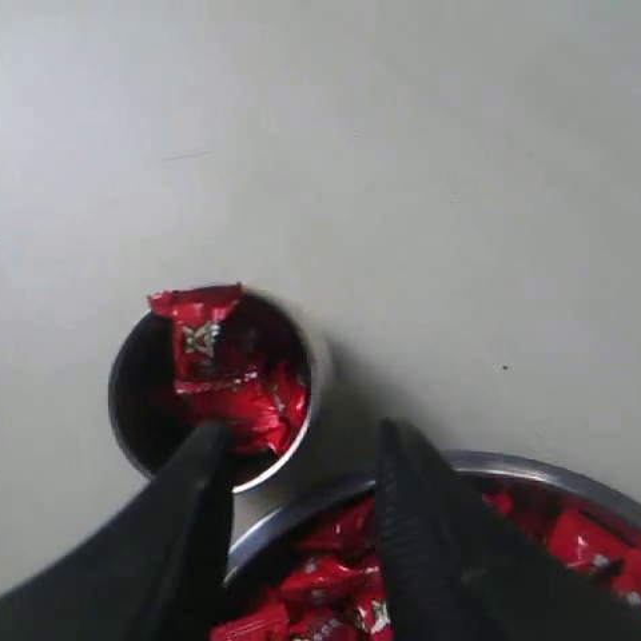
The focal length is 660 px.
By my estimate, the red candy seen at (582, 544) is 25 cm from the camera.
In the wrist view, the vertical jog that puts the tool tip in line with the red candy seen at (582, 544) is 10 cm down.
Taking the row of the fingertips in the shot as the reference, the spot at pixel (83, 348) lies above it.
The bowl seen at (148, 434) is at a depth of 21 cm.
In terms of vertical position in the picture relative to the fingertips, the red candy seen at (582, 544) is further down.
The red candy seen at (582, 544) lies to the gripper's right.
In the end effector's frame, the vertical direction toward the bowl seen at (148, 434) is down.
